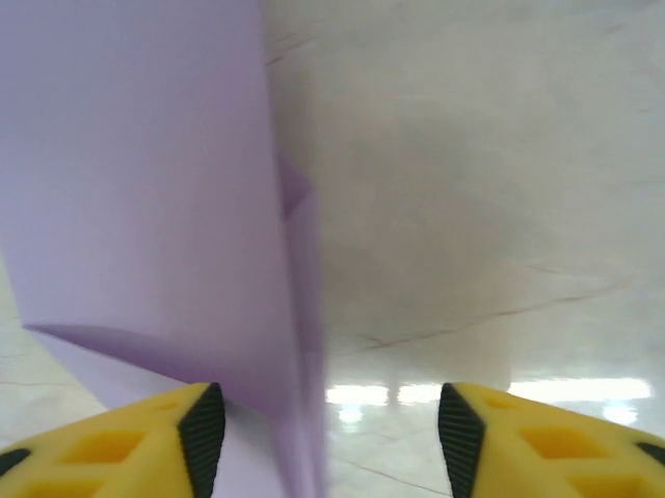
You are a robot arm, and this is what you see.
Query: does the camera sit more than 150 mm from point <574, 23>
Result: No
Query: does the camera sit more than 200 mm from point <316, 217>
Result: No
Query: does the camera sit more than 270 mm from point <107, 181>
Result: No
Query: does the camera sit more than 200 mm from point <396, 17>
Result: No
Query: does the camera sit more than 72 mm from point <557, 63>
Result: Yes
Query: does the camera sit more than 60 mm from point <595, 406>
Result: Yes
